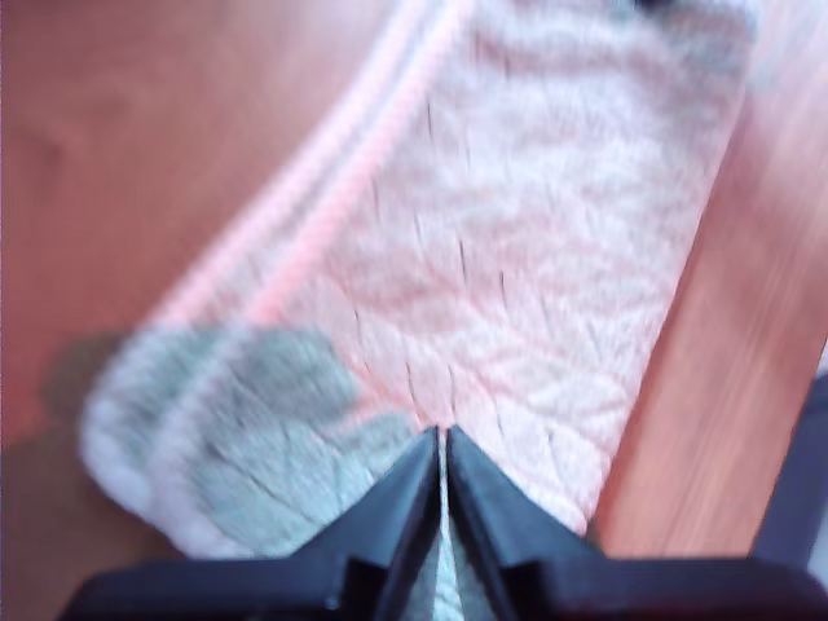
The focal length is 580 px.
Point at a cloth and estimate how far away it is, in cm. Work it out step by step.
Pixel: (475, 274)
Edges: (258, 200), (653, 345)
Apparent size = √((653 - 258)² + (345 - 200)²) = 421 px
Physical size ≈ 14.5 cm
Depth = focal length · physical size / apparent size = 580 · 14.5 / 421 = 20.0 cm
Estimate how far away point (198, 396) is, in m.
0.18
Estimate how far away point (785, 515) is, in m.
0.20
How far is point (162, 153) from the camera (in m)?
0.21
